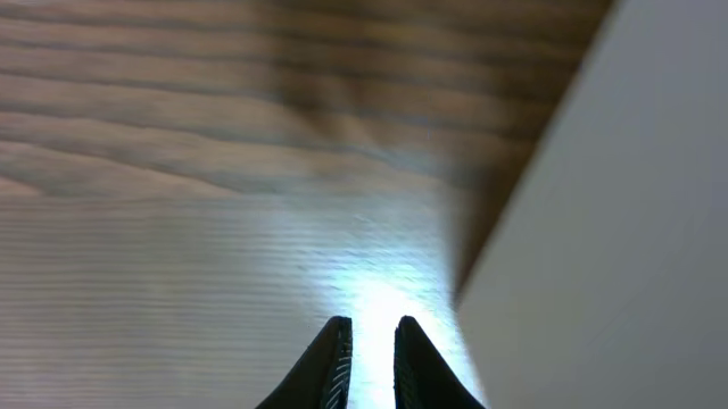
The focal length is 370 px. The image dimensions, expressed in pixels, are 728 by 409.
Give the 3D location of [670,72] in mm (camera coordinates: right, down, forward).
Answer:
(117, -51, 141)

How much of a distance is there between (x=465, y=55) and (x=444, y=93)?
0.015 metres

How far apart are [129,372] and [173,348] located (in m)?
0.027

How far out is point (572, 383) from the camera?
0.175m

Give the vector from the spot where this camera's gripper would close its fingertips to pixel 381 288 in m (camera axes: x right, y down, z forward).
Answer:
(0.008, 0.003, 0.069)

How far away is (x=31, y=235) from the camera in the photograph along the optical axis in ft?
0.502

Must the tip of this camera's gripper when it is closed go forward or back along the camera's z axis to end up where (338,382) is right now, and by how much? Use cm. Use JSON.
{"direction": "back", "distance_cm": 2.8}

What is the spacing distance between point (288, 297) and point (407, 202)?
6.8 cm

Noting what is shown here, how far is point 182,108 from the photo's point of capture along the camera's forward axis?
0.138 m

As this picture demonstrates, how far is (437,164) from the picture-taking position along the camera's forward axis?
0.147 meters

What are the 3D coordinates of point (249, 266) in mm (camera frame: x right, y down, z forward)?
(-50, 26, 159)

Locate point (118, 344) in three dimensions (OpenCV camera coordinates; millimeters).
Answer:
(-116, 65, 170)

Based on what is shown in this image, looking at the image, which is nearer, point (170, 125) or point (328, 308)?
point (170, 125)

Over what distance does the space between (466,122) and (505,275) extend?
0.232 feet

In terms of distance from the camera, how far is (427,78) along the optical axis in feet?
0.448

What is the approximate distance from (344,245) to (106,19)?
0.120 metres

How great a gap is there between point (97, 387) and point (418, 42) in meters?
0.215

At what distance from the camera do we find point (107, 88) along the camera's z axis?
0.135m

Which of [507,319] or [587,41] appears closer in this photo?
[587,41]

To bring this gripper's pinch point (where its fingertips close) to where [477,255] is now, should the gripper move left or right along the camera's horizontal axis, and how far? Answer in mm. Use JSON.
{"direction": "right", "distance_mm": 49}

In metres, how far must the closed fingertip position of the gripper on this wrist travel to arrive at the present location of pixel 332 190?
0.068

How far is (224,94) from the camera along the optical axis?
0.137 meters

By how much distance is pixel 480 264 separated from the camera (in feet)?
0.530

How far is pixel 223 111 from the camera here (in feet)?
0.455
